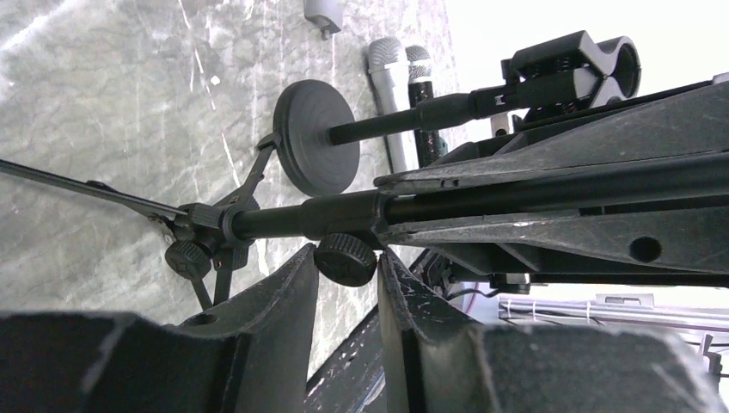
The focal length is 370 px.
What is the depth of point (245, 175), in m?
0.281
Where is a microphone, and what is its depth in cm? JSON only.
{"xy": [388, 64], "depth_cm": 41.8}
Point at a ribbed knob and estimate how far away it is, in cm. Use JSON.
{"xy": [345, 260], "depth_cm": 12.6}
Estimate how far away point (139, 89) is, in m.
0.219
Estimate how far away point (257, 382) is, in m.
0.065
